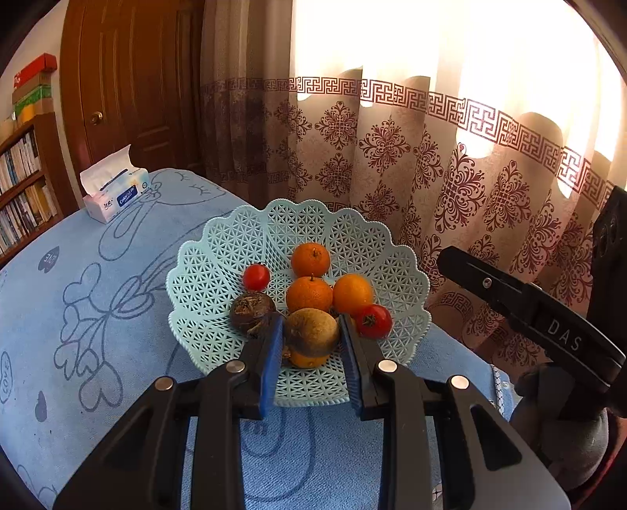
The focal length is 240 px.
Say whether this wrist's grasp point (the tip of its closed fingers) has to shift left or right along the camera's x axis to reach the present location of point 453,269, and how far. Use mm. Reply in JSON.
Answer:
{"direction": "right", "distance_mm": 82}

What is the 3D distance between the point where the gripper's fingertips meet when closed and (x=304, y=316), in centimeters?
1.9

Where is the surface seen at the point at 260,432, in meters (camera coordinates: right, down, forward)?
(-0.036, 0.122, 0.134)

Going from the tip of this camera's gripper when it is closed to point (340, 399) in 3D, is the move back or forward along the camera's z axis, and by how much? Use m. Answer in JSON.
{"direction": "back", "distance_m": 0.020}

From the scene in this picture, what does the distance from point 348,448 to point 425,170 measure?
0.46 m

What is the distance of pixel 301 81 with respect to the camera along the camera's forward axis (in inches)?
20.15

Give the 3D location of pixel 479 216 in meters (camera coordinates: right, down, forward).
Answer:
(0.272, -0.068, 0.318)

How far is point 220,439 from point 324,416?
4.81 inches

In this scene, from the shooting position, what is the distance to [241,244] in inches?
9.74

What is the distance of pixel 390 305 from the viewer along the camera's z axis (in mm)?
208

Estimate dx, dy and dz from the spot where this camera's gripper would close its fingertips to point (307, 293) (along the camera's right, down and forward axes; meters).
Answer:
(-0.003, -0.007, 0.061)

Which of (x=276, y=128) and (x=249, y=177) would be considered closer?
(x=276, y=128)

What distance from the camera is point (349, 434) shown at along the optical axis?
0.436ft

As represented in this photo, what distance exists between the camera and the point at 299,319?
0.366 feet

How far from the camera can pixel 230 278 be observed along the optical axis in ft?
0.75

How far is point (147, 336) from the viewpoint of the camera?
180 millimetres

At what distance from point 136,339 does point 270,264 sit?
163mm

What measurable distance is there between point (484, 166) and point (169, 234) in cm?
44.9

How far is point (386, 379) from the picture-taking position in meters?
0.07

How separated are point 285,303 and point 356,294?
68 mm

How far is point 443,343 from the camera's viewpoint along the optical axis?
0.19 m

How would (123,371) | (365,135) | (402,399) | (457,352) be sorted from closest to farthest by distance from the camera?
(402,399)
(123,371)
(457,352)
(365,135)

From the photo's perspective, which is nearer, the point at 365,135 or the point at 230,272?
the point at 230,272

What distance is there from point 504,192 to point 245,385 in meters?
0.47

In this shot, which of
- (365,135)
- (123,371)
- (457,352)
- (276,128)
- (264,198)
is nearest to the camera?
(123,371)

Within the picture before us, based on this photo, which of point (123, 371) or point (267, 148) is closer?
point (123, 371)

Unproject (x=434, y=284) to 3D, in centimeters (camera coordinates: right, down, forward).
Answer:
(23.1, 4.9, 41.0)
